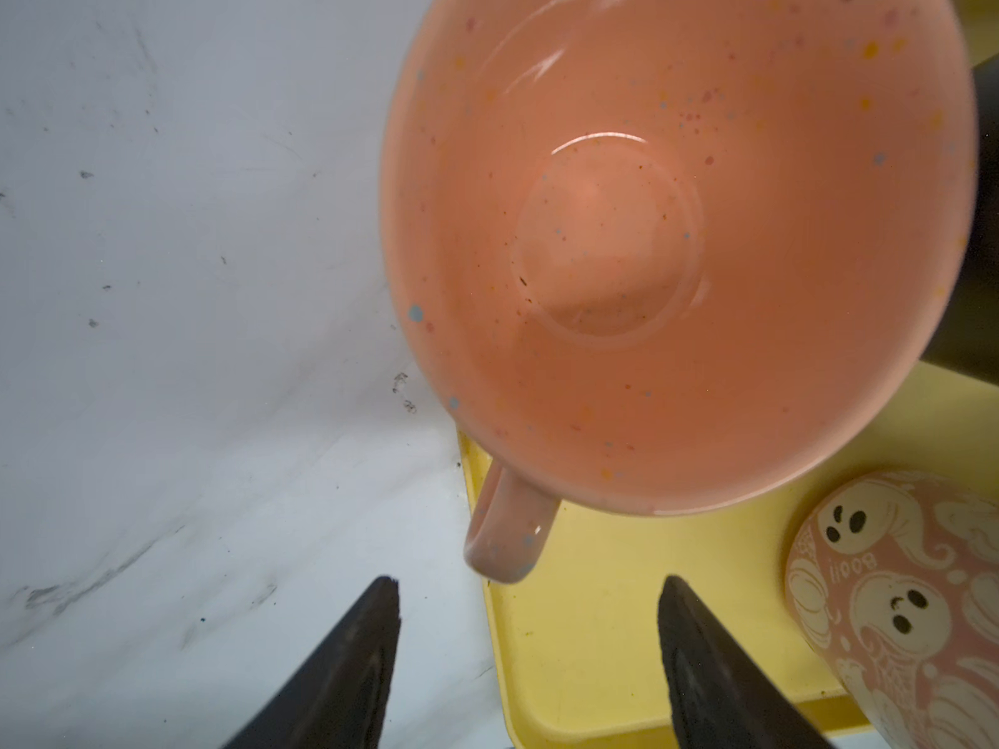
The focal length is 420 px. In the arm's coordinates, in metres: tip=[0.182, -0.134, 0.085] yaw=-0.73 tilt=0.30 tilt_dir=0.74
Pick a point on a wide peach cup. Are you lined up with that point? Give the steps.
Wide peach cup: at (679, 185)
Where the gripper would land: (524, 580)
Gap right in the picture: about 0.057 m
Gap up in the picture: about 0.100 m
Picture right, in the arm's axes = (cos(yaw), sin(yaw)) = (cos(-0.73), sin(-0.73)) = (0.745, -0.667)
Picture up, in the arm's axes = (-sin(yaw), cos(yaw)) = (0.667, 0.745)
Move = gap right * picture right + gap up * picture up = 0.057 * (0.745, -0.667) + 0.100 * (0.667, 0.745) = (0.109, 0.036) m
Goal = tip + move = (0.182, -0.134) + (0.109, 0.036) = (0.291, -0.098) m
Length of the move = sqrt(0.109^2 + 0.036^2) = 0.115 m
Lined up (within 0.02 m)? 0.115 >= 0.02, so no
